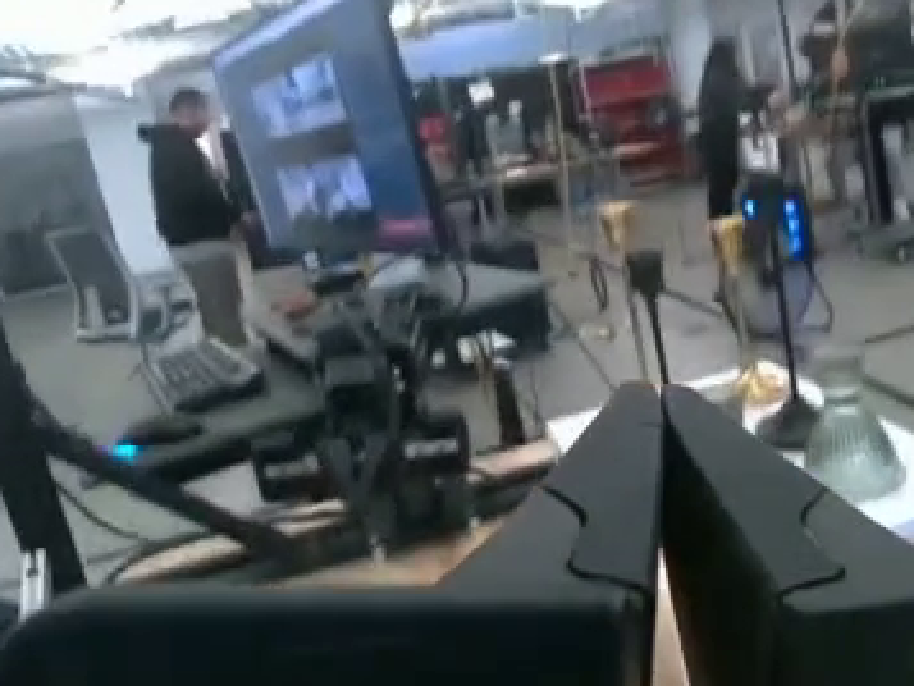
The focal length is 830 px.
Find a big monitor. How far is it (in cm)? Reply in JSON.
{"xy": [308, 70], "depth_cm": 134.6}
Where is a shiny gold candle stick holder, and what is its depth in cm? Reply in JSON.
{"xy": [759, 385], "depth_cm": 74.2}
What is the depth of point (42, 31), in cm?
403.3
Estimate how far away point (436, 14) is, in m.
4.622
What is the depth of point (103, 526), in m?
0.922
